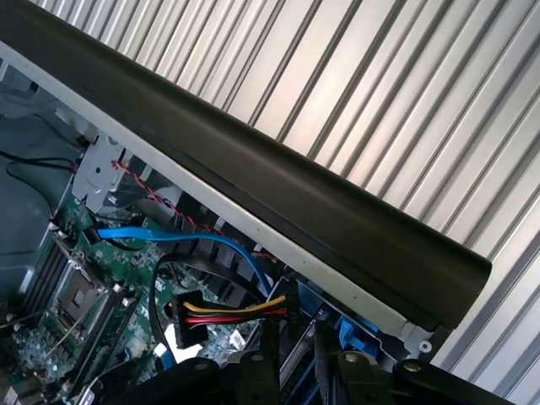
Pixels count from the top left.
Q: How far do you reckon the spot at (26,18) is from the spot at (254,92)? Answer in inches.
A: 8.1 inches
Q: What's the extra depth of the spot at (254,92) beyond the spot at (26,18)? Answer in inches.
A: 4.5 inches
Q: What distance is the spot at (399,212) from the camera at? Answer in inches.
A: 6.0 inches
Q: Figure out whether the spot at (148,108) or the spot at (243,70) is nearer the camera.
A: The spot at (148,108)
